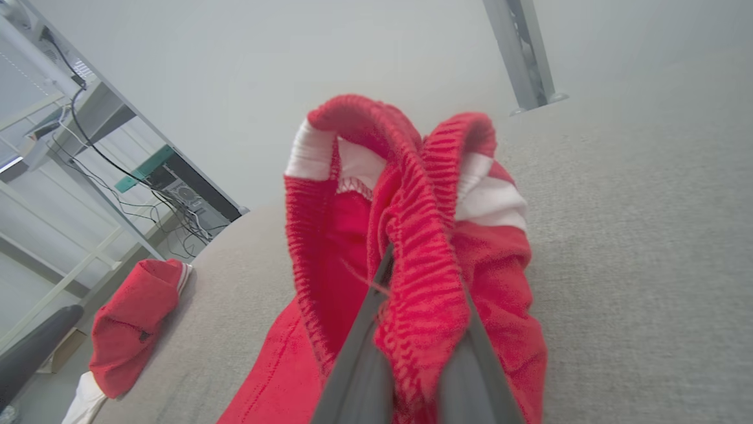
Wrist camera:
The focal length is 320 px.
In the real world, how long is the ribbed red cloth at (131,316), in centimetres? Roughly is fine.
15
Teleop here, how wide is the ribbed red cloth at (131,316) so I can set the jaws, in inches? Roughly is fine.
3
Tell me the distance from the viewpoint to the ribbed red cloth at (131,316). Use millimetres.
344
